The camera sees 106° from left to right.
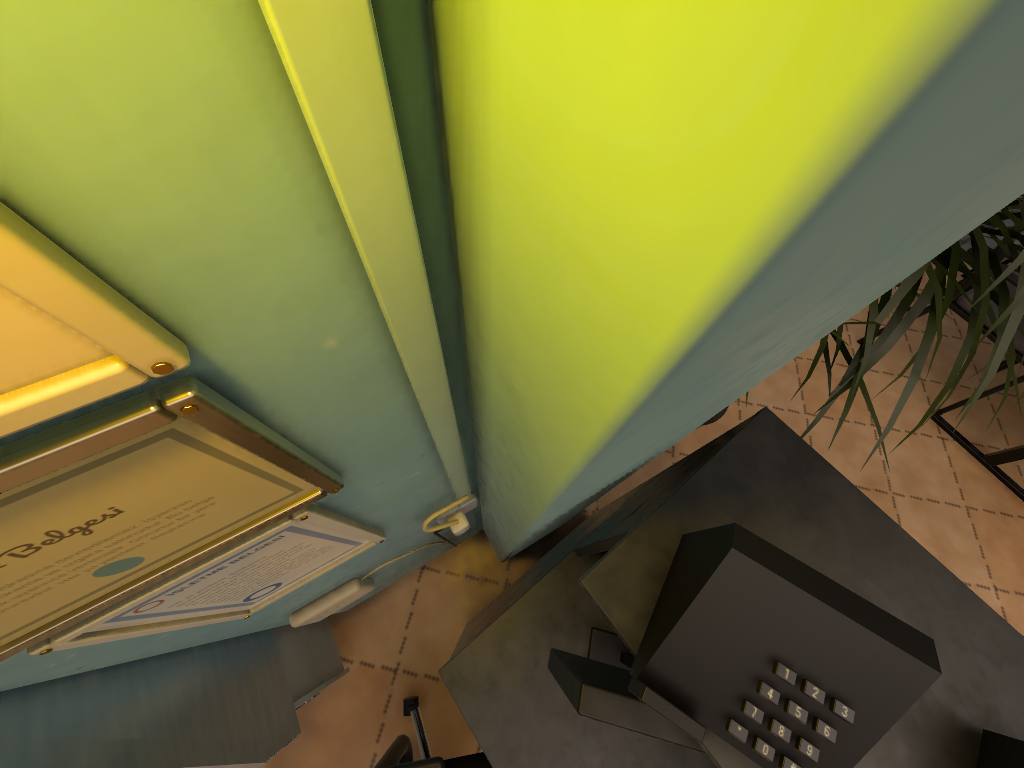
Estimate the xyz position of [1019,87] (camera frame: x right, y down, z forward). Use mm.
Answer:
(83, -48, 63)

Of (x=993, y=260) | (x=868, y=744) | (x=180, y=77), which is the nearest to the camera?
(x=180, y=77)

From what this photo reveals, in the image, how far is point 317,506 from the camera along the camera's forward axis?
452 mm

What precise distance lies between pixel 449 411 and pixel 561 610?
0.669m

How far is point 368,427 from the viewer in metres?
0.366

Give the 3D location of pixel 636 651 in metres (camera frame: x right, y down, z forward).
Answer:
(0.149, 0.320, 0.460)

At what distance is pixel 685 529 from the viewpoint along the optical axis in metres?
0.527

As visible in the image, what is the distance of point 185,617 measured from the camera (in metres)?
0.516

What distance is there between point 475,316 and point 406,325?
0.047 meters

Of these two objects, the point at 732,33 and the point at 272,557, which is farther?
the point at 272,557

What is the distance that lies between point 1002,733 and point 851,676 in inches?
10.91

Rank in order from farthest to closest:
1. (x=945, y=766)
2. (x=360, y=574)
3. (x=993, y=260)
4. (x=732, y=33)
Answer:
1. (x=360, y=574)
2. (x=993, y=260)
3. (x=945, y=766)
4. (x=732, y=33)

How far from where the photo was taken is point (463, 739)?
4.310ft

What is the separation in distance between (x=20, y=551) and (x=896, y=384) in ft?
9.809

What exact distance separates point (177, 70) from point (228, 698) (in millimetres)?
1068

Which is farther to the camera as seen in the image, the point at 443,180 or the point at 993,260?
the point at 993,260

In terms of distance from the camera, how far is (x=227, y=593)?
52.5cm

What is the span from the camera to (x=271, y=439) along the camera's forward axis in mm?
277

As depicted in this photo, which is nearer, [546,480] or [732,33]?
[732,33]

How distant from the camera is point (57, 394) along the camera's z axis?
0.165 m

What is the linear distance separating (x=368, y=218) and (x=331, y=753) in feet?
5.881

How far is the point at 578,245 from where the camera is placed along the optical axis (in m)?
0.120

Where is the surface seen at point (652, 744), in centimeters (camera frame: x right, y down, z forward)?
(27.3, 70.1, 74.7)
